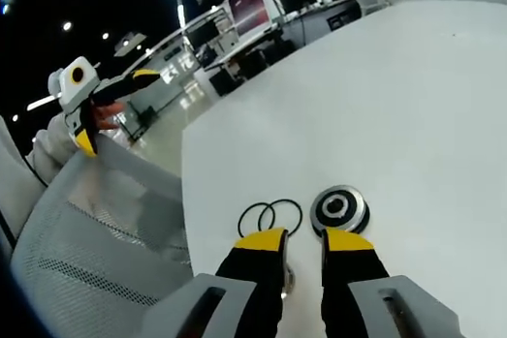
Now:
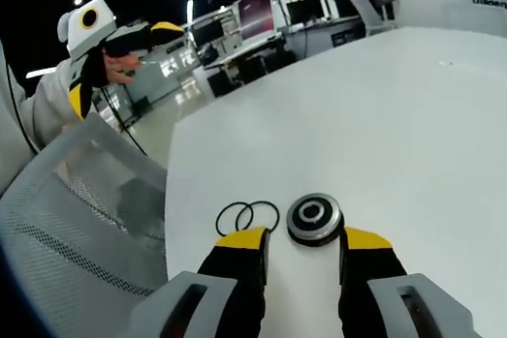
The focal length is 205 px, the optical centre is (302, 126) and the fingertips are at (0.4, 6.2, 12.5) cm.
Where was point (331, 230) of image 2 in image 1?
[358, 223]
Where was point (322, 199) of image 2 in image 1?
[345, 192]
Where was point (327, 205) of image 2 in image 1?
[350, 198]
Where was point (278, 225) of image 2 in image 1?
[302, 223]
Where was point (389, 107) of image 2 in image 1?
[396, 87]
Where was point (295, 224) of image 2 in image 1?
[319, 220]
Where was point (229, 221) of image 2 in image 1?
[251, 223]
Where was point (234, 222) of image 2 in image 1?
[256, 223]
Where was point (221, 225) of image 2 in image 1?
[243, 227]
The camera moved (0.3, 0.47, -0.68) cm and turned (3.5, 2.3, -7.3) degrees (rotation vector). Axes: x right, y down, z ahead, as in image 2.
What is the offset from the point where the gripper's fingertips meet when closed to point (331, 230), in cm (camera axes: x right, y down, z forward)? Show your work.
Match in image 1: (358, 223)
Lens distortion: large, but it has little effect on this depth
Without the rotation = (358, 223) rotated by (-3.5, -2.3, 7.3) degrees = (337, 244)
Shift in y = 244 - 230 = 14 px
Pixels from centre = 244 - 126 = 118 px
Depth = (focal length · move down - pixels from centre · move ahead) / shift = (205 · 0.47 - 118 · (-0.68)) / 14 = (96.35 - (-80.24)) / 14 = 176.59 / 14 = 12.6 cm
Right of the camera ≈ 2.0 cm
Down from the camera ≈ 7.1 cm
Offset = (right, down, depth) - fingertips = (2.0, 7.1, 12.6) - (0.4, 6.2, 12.5) = (1.6, 0.9, 0.1) cm
If I closed now, would that point be between the fingertips? yes
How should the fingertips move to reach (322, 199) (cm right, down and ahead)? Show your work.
Match in image 1: (345, 192)
Lens distortion: too large to triangulate
Estimated depth ≈ 15.2 cm
Right of the camera ≈ 1.6 cm
Down from the camera ≈ 5.7 cm
Offset = (right, down, depth) - fingertips = (1.6, 5.7, 15.2) - (0.4, 6.2, 12.5) = (1.2, -0.5, 2.7) cm
If I closed now, would that point be between the fingertips? no
